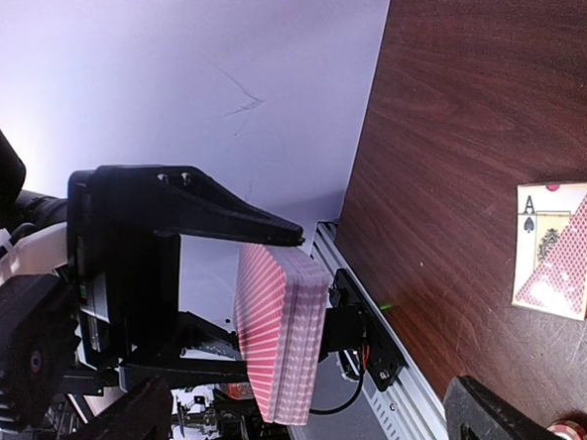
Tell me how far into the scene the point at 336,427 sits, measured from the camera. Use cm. 52.3
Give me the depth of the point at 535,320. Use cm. 20.8
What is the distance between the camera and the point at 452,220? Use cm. 30.7
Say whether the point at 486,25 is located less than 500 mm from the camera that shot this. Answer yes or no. Yes.
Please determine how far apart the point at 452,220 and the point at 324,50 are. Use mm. 311
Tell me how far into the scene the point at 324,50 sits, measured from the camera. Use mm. 453
